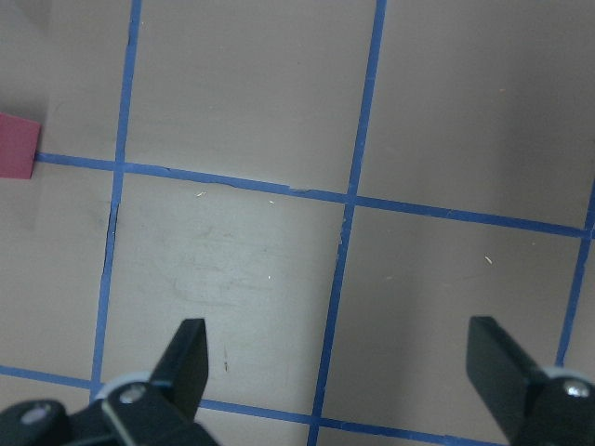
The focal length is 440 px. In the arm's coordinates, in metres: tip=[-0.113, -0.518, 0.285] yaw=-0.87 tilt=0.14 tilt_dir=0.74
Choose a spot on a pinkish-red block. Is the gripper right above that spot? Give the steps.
Pinkish-red block: pixel (19, 134)
Going straight down, the gripper lands at: (325, 241)
Gap right in the image ≈ -0.293 m
Gap up in the image ≈ 0.112 m
Image right, in the arm's axes = (cos(yaw), sin(yaw)) = (cos(-0.87), sin(-0.87)) = (0.645, -0.764)
Image up, in the arm's axes = (-sin(yaw), cos(yaw)) = (0.764, 0.645)
Move = gap right × image right + gap up × image up = -0.293 × (0.645, -0.764) + 0.112 × (0.764, 0.645) = (-0.103, 0.296) m
Target = tip + move = (-0.113, -0.518) + (-0.103, 0.296) = (-0.216, -0.222) m
Distance to move = √((-0.103)² + 0.296²) = 0.313 m
Lined up (within 0.02 m)? 0.313 ≥ 0.02, so no
